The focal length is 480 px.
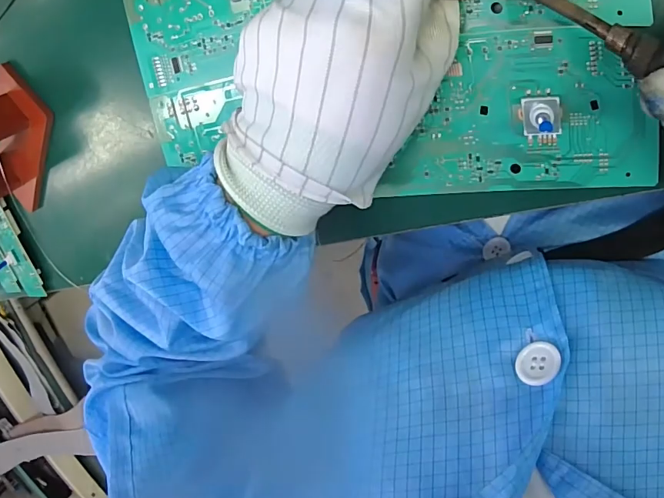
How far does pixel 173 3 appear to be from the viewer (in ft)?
0.80

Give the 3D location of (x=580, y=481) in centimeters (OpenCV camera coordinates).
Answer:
(9.7, 9.2, 15.2)

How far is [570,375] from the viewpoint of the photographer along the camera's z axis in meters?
0.18

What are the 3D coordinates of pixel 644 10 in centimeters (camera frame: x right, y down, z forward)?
(14.6, -11.3, 16.7)

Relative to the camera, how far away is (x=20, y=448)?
0.88 m

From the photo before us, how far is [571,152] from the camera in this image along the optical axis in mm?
214

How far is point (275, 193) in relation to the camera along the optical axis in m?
0.20

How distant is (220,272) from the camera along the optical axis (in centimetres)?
21.2

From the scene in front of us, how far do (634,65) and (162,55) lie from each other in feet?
0.84

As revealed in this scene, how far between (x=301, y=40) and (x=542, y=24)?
0.379 feet

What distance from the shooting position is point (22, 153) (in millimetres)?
409

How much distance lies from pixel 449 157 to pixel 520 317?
0.295ft

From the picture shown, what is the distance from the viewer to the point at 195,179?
0.717 ft

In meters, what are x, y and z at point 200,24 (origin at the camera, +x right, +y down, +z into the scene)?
(-0.077, -0.130, 0.246)

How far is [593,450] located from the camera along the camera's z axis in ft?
0.54
